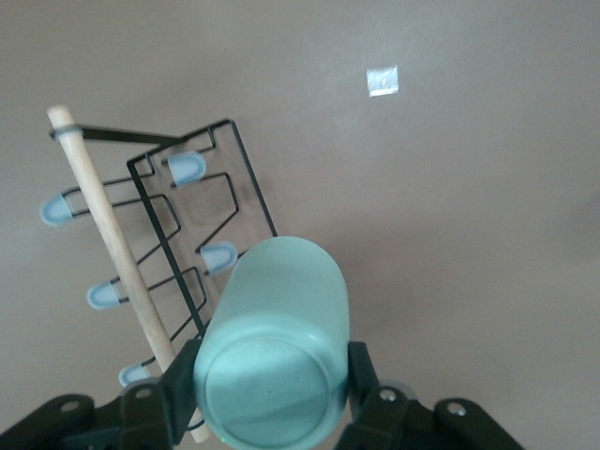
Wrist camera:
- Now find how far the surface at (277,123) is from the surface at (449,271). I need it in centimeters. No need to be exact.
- ~25 cm
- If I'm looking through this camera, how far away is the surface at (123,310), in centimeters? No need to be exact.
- ~45 cm
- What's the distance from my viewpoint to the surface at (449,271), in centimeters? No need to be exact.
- ~39 cm
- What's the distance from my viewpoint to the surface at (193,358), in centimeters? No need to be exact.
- ~14 cm
